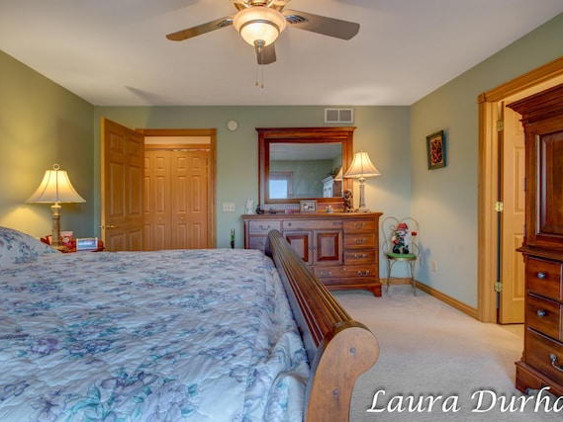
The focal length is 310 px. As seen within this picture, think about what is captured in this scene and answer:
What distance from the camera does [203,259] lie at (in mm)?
2006

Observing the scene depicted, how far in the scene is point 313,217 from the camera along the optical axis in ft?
11.9

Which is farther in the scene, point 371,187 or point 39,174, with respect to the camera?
point 371,187

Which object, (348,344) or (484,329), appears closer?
(348,344)

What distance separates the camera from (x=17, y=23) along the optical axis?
7.31 feet

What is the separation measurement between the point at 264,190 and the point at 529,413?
126 inches

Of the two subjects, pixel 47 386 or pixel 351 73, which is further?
pixel 351 73

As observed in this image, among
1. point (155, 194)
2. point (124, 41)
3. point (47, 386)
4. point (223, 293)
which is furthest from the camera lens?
point (155, 194)

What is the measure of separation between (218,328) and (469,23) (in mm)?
2654

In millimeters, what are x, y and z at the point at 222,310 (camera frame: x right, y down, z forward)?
(-196, 330, 1022)

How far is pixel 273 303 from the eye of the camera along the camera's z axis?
1.24 metres

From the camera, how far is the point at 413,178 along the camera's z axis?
4115 millimetres

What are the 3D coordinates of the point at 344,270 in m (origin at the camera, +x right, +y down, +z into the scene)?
(0.76, 0.71, 3.69)

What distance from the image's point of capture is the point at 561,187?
1.59 meters

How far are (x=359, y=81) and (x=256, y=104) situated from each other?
136cm

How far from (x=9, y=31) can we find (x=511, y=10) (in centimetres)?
360

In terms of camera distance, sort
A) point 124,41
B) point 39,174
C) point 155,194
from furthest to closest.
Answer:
1. point 155,194
2. point 39,174
3. point 124,41

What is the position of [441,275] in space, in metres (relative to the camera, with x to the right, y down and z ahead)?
(1.83, 0.74, 3.52)

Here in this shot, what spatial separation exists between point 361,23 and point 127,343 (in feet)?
7.97

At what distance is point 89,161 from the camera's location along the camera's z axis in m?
3.92

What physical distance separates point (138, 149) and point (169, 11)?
7.12 ft

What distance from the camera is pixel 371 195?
414 centimetres

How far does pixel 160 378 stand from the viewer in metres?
0.66
